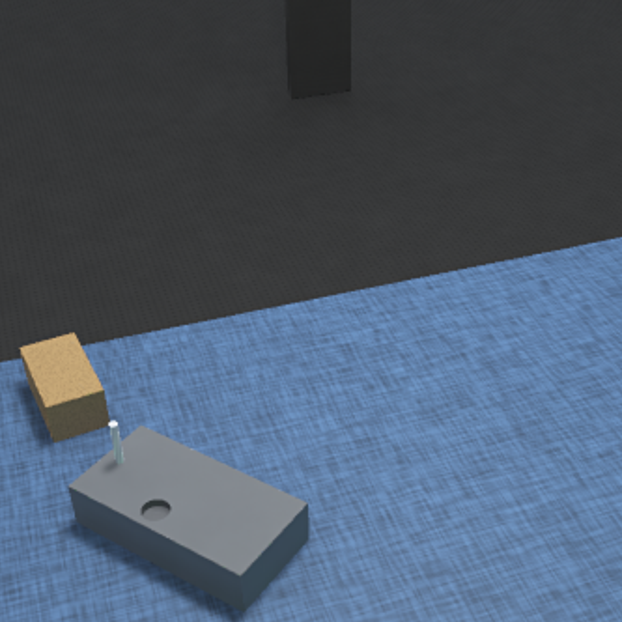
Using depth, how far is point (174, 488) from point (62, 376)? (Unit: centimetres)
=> 19.3 cm.
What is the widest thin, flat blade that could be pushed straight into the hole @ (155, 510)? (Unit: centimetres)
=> 2.4 cm.
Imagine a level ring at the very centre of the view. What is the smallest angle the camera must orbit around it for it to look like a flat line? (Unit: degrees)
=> 35°.
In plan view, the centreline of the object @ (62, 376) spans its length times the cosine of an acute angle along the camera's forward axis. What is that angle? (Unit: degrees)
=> 25°.
